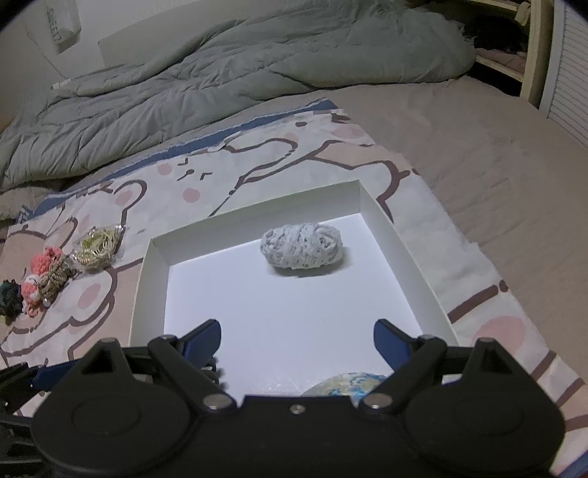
**Question:** Estimate the extra distance from the camera to pixel (76, 163) compared with the white open box at (154, 272). Report lengths in mm. A rough figure will do.
**Answer:** about 265 millimetres

**Question:** Estimate the camera's range to the grey-white knitted scrunchie at (302, 246). Report lengths in mm. A rough figure will do.
**Answer:** about 266 millimetres

**Question:** What distance is pixel (260, 65) from the camera at? Report lengths in mm. A rough figure will do.
**Answer:** about 623 millimetres

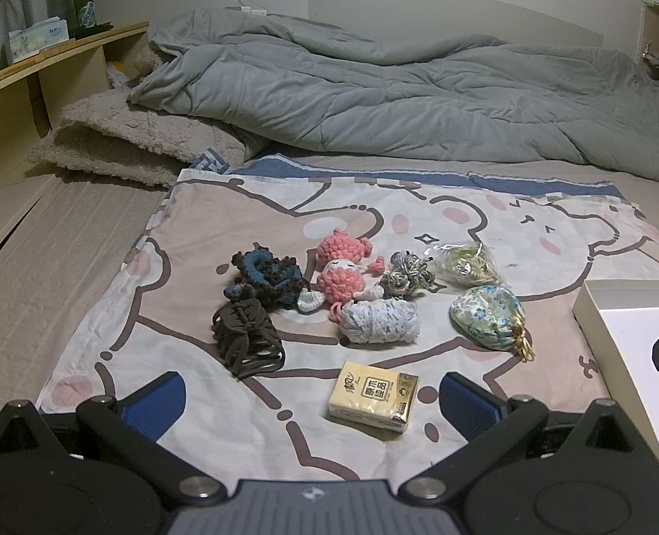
**Question:** Estimate the extra distance from the camera to the green bottle at (83, 8) compared with the floral pouch at (488, 316). Report lengths in mm. A rough figure will do.
**Answer:** about 456 millimetres

**Question:** Estimate the camera's range to the beige blanket at (133, 142). Report lengths in mm. A rough figure will do.
**Answer:** about 647 millimetres

**Question:** What distance is pixel (412, 415) from the camera at? Report lengths in mm. A rough figure will do.
**Answer:** about 334 millimetres

